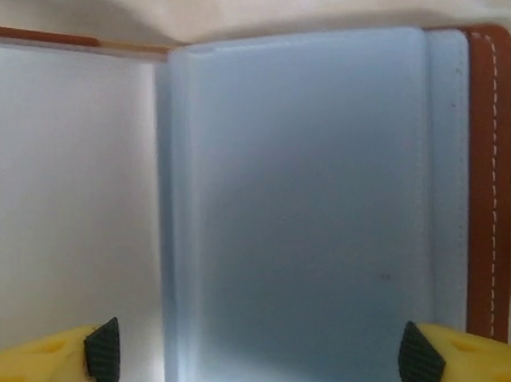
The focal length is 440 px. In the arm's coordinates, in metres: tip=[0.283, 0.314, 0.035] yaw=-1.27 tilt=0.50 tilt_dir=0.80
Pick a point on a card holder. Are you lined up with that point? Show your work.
Card holder: at (312, 220)
Where the gripper would land: (271, 326)
Error right in the picture ≈ 0.009 m
Error up in the picture ≈ 0.026 m
Picture right, in the arm's axes = (cos(yaw), sin(yaw)) = (cos(-1.27), sin(-1.27)) = (0.296, -0.955)
Picture up, in the arm's axes = (-sin(yaw), cos(yaw)) = (0.955, 0.296)
Move = error right · picture right + error up · picture up = 0.009 · (0.296, -0.955) + 0.026 · (0.955, 0.296) = (0.027, -0.001) m
Goal = tip + move = (0.283, 0.314) + (0.027, -0.001) = (0.310, 0.313) m
Distance to move = √(0.027² + (-0.001)²) = 0.027 m
Lined up (within 0.02 m)? 0.027 ≥ 0.02, so no
